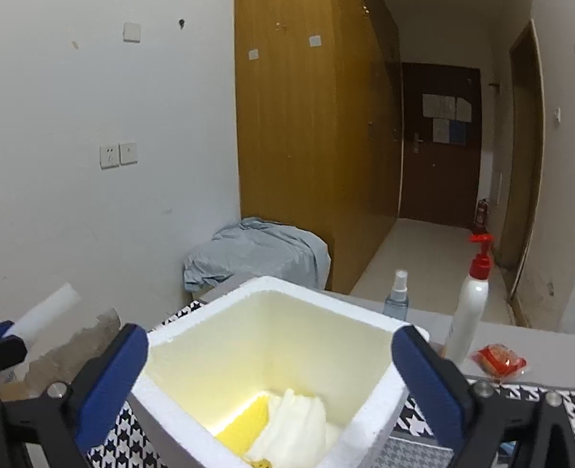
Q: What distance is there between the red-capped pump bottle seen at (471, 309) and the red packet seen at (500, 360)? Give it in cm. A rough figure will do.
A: 13 centimetres
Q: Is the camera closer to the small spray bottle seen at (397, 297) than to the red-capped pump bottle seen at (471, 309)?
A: no
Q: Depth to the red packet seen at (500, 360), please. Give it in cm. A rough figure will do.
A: 32 centimetres
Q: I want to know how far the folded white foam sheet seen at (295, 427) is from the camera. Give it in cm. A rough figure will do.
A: 21 centimetres
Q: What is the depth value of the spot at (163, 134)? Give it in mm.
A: 1151 millimetres
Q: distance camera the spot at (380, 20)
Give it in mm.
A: 2053 millimetres
